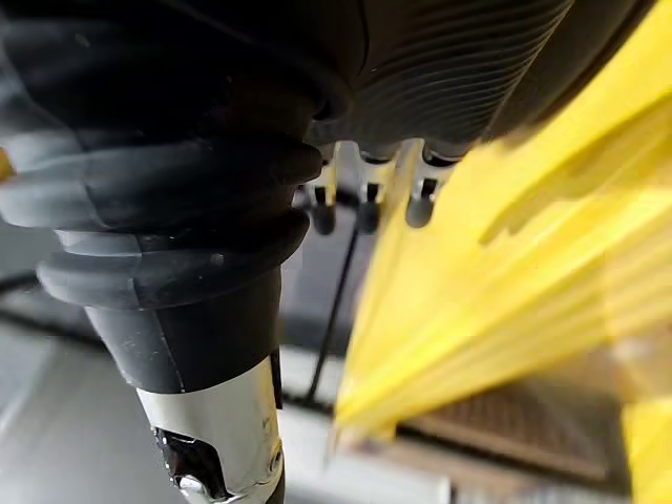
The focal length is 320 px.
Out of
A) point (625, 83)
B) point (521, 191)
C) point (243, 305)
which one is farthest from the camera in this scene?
point (521, 191)

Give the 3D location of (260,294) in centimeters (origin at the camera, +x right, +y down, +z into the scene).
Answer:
(-1.5, 0.6, 6.7)

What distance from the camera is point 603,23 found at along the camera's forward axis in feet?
0.34

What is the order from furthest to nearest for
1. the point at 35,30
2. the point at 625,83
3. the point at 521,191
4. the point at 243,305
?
the point at 521,191, the point at 625,83, the point at 243,305, the point at 35,30

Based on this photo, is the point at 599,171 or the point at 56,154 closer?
the point at 56,154

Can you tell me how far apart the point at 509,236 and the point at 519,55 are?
0.12 m

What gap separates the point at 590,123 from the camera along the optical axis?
12.0cm

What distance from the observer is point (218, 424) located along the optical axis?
76mm

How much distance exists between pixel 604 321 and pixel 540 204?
0.225 feet

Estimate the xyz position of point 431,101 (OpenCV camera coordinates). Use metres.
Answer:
(0.024, -0.039, 0.076)

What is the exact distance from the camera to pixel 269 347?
7.7cm

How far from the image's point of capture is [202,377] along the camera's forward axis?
68 mm

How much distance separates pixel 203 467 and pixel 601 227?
0.15 meters

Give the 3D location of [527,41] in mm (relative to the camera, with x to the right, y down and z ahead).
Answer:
(39, -44, 62)

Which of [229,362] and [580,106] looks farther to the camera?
[580,106]

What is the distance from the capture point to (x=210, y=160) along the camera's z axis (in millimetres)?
47

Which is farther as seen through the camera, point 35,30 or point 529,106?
point 529,106

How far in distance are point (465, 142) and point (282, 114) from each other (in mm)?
63

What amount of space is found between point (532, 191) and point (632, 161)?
0.05 meters

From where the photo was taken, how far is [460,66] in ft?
0.21

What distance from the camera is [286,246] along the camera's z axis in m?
0.06

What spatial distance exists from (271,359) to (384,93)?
0.07m

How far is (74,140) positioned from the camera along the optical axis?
4.4cm
